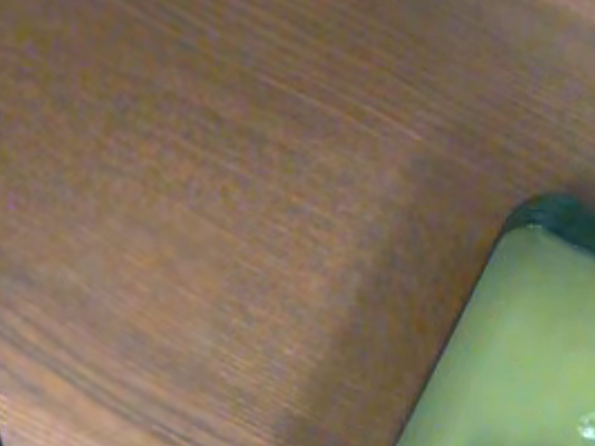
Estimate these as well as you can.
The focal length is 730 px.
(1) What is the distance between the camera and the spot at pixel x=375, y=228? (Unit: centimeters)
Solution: It's roughly 33.4 centimeters from the lens.
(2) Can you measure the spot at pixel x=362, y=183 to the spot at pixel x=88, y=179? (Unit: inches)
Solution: Around 4.9 inches.
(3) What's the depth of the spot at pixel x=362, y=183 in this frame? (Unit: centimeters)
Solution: Roughly 33.8 centimeters.
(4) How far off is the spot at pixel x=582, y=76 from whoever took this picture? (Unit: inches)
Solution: It's roughly 13.7 inches from the lens.
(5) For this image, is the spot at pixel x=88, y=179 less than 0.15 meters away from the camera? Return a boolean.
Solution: false
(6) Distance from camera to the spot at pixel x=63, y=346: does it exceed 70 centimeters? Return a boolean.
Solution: false
